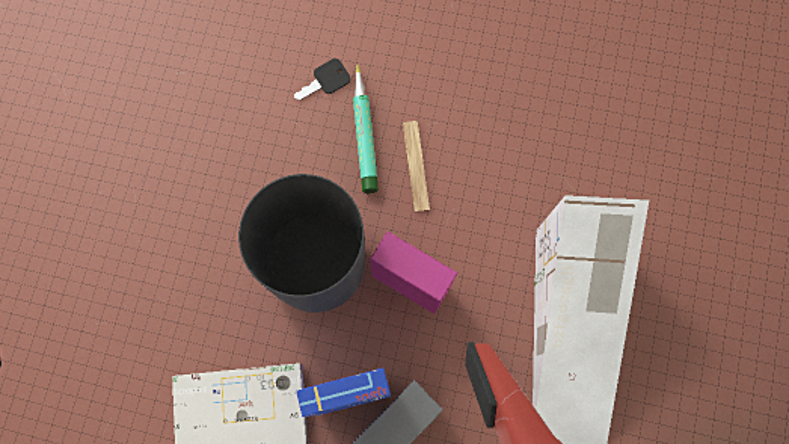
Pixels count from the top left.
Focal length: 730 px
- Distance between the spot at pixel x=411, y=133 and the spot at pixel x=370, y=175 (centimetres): 5.2 centimetres
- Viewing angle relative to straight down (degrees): 14 degrees
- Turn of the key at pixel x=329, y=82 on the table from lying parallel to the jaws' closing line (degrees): 30 degrees
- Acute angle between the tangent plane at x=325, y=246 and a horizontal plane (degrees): 0 degrees
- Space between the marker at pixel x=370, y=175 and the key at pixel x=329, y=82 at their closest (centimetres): 0.5 centimetres
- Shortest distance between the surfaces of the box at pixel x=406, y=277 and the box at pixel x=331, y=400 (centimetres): 6.1 centimetres
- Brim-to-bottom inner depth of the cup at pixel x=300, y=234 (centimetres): 9.5 centimetres
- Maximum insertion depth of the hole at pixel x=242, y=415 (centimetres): 0.5 centimetres
